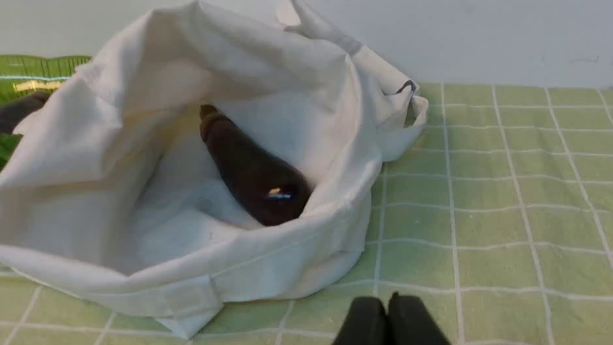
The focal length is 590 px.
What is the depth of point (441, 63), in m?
0.563
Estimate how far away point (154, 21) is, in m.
0.318
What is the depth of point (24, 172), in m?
0.284
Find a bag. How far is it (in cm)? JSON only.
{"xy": [167, 137], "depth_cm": 41.5}
